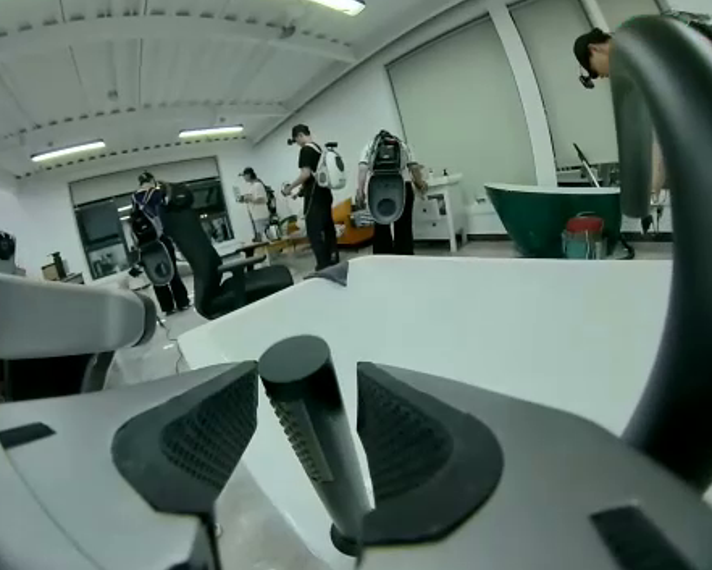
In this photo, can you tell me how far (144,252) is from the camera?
69.00 inches

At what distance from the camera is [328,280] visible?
834 mm

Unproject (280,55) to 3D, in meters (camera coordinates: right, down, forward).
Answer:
(-0.868, -3.022, 2.255)

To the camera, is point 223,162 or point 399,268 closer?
point 399,268

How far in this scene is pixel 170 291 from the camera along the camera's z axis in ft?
7.613

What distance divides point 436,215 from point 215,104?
3894mm

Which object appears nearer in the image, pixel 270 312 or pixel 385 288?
pixel 270 312

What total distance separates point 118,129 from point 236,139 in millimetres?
2450

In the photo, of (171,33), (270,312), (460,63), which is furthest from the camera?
(460,63)

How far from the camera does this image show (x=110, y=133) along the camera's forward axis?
2.080 m

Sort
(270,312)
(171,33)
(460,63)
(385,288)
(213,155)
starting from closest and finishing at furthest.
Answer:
(270,312)
(385,288)
(171,33)
(460,63)
(213,155)

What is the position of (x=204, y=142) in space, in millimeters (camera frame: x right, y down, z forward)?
(-3070, -2914, 3833)

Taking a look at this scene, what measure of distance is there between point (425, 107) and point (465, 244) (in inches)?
72.13

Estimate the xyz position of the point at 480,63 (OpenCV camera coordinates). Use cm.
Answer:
(157.5, -239.2, 203.7)

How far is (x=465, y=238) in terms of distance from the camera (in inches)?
115.48

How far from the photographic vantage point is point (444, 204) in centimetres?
255.1

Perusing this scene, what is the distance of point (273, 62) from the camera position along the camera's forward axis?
236.2 centimetres

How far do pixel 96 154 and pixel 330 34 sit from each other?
4.764 meters

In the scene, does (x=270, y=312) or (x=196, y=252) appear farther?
(x=196, y=252)

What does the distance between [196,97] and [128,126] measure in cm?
117.4

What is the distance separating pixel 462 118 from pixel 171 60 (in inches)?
140.72

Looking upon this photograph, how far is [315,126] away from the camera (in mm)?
3793

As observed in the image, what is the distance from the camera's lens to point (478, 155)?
2.612 metres
